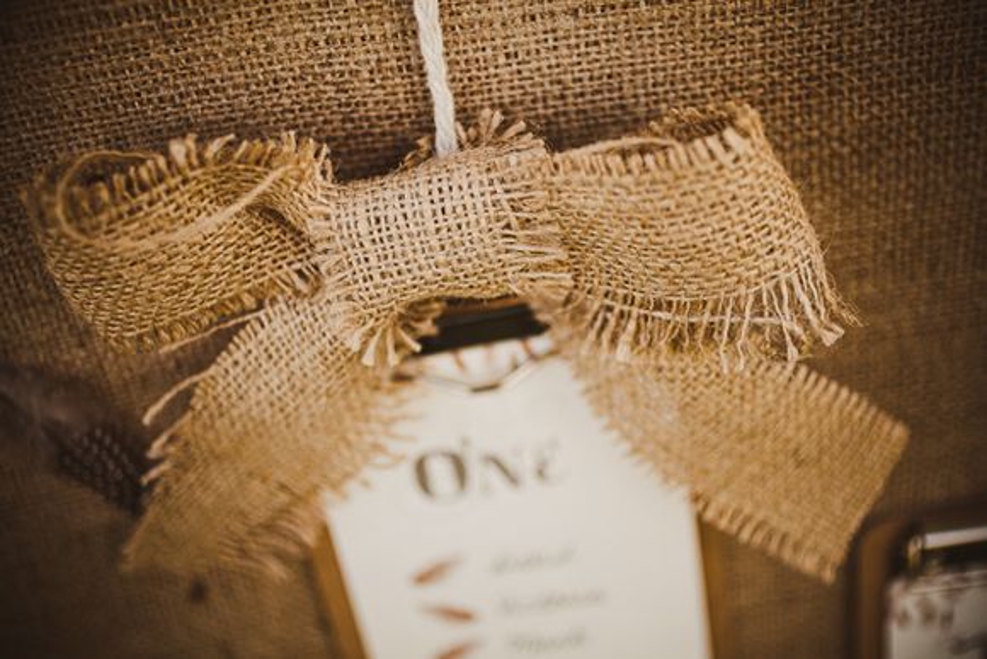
What would you say the width of the bow tail at (754, 448) is (centimeters)?
=> 5.1 cm
Which is nearest the camera out of the bow tail at (754, 448) and the burlap bow?
=> the burlap bow
